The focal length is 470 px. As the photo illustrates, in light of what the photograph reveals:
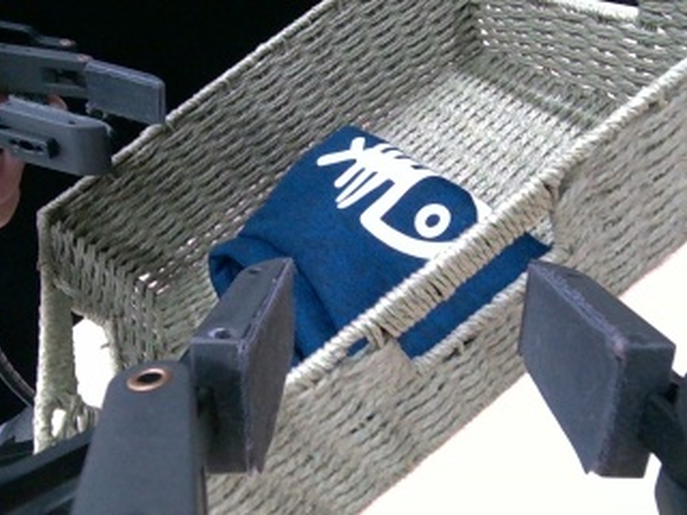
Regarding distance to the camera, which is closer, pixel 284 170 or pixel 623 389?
pixel 623 389

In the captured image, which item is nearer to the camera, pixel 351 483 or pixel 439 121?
pixel 351 483

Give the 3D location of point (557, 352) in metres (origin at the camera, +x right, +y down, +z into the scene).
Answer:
(0.040, 0.018, 0.085)

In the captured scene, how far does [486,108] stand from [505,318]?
234 mm

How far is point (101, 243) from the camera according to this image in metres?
0.368

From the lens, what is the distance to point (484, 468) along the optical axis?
23.1 centimetres

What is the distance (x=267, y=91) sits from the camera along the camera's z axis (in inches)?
14.32

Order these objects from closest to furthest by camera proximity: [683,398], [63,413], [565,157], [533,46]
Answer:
[683,398] → [565,157] → [63,413] → [533,46]

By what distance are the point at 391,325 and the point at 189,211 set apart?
269 millimetres

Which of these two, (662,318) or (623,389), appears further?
(662,318)

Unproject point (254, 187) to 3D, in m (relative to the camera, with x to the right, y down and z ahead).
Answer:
(-0.076, -0.060, 0.404)

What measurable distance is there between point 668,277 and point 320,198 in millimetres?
213

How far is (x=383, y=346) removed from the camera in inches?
6.82

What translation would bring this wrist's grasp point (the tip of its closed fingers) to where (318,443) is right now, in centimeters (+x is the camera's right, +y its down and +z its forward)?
(-2.3, 7.0, 8.1)

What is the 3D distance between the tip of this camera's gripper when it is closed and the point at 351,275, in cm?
14.8

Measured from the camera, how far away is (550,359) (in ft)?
0.286

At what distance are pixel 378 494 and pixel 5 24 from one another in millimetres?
321

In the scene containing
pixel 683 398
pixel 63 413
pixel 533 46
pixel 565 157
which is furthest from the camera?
pixel 533 46

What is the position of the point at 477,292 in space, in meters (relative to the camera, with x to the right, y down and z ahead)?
(0.068, 0.018, 0.232)

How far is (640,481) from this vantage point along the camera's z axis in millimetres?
201

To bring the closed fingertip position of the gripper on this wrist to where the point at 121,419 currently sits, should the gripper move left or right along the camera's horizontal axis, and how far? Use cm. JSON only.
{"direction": "left", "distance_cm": 4.1}

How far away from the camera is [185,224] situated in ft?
1.292

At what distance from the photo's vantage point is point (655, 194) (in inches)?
8.28

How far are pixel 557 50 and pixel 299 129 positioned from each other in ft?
0.686

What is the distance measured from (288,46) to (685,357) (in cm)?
32.4

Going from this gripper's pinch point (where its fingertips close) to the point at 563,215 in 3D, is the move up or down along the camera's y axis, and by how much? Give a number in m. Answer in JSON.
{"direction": "up", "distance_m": 0.023}

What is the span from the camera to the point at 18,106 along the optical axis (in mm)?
193
